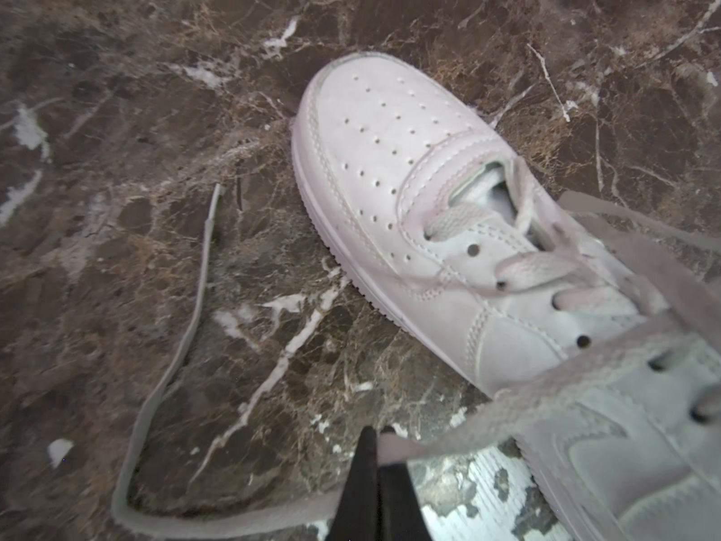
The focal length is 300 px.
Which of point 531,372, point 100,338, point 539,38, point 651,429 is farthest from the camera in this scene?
point 539,38

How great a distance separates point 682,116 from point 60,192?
1.247 ft

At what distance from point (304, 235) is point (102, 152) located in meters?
0.11

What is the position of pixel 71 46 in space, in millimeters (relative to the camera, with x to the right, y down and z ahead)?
(-149, -109, 165)

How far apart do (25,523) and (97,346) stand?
0.07 m

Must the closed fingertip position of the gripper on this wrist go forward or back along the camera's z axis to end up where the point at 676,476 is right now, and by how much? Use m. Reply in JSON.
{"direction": "back", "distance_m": 0.024}

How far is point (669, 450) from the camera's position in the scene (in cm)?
7.0

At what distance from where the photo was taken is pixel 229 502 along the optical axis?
14.4 cm

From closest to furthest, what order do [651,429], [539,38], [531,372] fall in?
[651,429] < [531,372] < [539,38]

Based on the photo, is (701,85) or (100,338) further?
(701,85)

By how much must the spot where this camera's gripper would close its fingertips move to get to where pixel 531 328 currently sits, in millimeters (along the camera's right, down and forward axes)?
(48, -34, -5)

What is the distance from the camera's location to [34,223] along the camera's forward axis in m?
0.15

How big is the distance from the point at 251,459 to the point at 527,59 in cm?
27.1

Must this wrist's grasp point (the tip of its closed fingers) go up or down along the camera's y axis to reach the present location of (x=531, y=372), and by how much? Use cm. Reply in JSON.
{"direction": "up", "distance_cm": 2.1}

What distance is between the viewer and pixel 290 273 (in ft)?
0.53

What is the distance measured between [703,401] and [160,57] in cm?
25.2

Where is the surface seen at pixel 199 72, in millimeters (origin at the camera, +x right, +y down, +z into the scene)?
(-87, -100, 170)

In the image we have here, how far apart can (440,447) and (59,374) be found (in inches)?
6.67

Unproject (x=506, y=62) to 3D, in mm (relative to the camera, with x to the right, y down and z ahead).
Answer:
(95, -125, 191)

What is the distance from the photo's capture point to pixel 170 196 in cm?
16.0

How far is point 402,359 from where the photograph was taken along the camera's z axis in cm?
16.0

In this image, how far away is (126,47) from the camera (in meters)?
0.17

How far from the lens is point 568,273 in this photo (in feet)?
0.27

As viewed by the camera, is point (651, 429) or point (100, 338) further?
point (100, 338)

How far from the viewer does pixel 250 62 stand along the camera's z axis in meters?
0.17

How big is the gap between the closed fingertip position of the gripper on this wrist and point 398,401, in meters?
0.07
